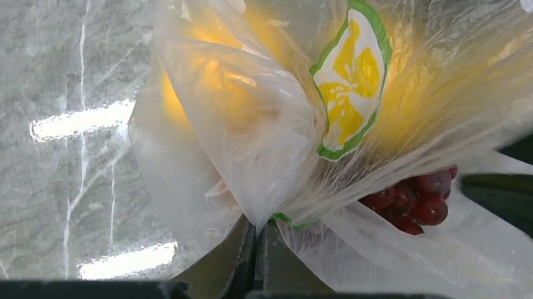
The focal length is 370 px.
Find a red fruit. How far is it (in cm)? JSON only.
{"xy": [430, 211], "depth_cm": 23.5}
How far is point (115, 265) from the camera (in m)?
0.260
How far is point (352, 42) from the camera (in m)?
0.225
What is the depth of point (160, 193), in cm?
25.0
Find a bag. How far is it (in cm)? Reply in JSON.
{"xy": [327, 77], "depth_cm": 21.5}
